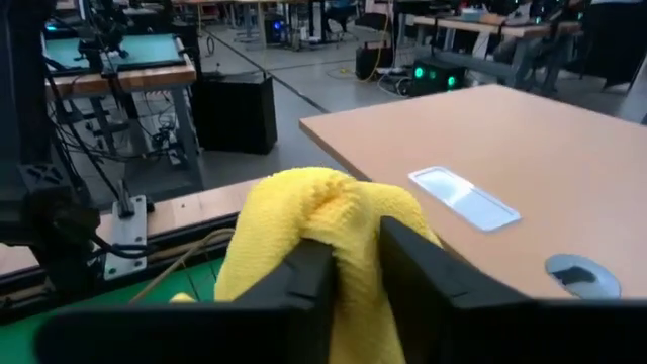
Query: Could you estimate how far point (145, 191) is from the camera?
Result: ~71.9 in
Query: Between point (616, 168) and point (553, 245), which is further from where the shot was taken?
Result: point (616, 168)
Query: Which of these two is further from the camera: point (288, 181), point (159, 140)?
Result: point (159, 140)
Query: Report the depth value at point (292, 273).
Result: ~2.6 in
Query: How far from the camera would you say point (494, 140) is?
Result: ~30.1 in
